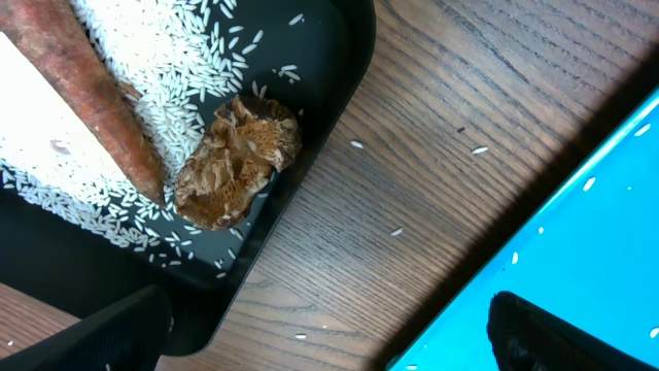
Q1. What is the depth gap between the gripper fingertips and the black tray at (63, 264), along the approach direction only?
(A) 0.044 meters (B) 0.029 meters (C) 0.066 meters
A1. C

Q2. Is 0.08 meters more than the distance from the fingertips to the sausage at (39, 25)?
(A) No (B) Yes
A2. A

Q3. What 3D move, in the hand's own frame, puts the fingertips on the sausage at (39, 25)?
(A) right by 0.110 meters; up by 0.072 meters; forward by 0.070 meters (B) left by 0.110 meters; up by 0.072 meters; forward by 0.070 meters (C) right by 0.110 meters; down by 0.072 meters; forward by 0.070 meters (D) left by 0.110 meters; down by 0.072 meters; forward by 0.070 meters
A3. B

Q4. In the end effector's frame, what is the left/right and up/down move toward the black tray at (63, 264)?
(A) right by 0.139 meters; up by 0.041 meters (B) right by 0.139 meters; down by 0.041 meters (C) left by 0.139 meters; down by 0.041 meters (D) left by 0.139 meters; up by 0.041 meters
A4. C

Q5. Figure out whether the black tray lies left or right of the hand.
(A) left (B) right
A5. A

